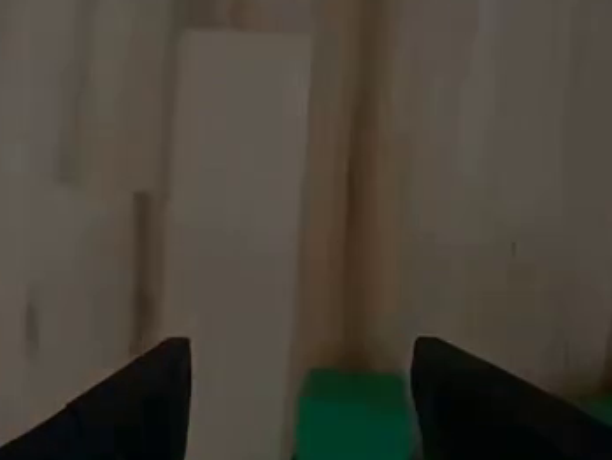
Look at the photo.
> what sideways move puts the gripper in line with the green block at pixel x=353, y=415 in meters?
0.015 to the right
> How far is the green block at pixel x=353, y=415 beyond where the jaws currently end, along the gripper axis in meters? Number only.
0.031
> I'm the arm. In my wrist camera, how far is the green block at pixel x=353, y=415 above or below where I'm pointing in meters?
0.032 down
